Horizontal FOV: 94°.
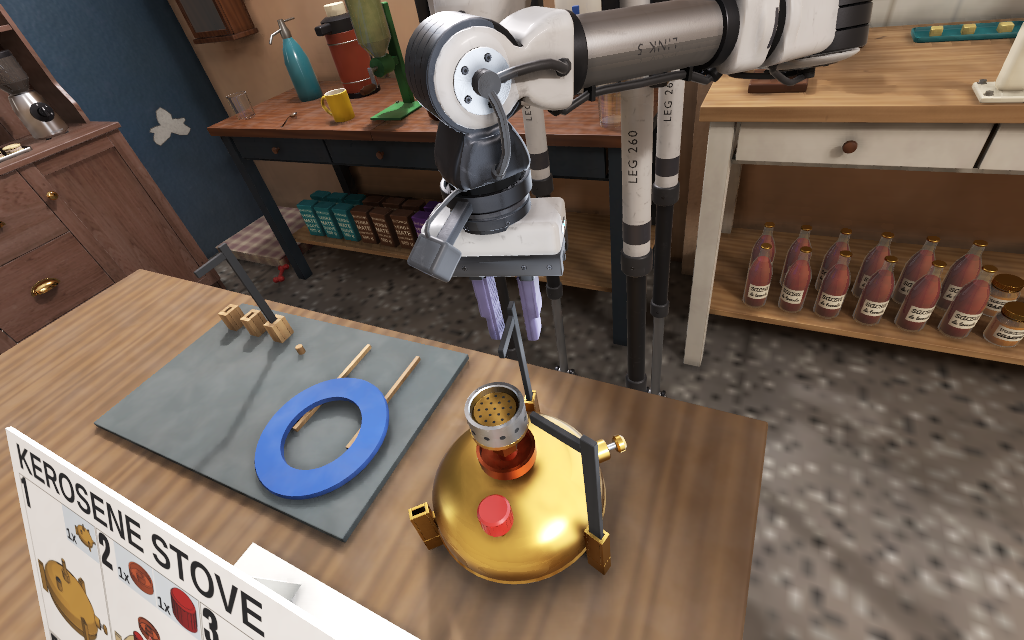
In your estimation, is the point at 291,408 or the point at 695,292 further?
the point at 695,292

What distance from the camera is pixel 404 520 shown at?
51.2 centimetres

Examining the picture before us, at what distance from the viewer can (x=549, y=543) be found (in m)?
0.406

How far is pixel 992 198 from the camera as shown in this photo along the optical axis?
148.4 cm

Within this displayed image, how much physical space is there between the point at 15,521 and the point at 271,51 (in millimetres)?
2435

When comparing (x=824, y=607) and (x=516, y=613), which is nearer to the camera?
(x=516, y=613)

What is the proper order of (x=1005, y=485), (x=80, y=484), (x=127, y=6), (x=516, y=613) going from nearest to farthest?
(x=80, y=484) < (x=516, y=613) < (x=1005, y=485) < (x=127, y=6)

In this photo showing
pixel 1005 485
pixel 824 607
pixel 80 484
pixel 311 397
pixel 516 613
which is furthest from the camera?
pixel 1005 485

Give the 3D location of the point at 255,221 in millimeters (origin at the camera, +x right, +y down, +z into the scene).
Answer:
(-1602, -615, 2982)

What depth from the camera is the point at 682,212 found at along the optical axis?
1.961 m

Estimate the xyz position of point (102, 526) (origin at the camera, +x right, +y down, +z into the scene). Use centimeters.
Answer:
(-23.7, 12.0, 27.6)

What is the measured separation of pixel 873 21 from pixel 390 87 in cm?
168.1

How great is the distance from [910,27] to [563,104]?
1559mm

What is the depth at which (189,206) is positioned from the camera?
2.711 meters

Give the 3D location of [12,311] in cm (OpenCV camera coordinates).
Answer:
(-189.8, -3.2, 181.4)

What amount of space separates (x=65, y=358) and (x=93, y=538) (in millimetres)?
778

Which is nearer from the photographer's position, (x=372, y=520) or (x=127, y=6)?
(x=372, y=520)

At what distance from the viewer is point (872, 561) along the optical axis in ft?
3.715

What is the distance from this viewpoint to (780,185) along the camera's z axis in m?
1.729

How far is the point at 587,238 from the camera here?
1.972m

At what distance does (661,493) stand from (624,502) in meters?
0.039

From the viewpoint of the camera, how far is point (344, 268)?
252.7 cm

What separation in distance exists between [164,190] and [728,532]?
311.6cm
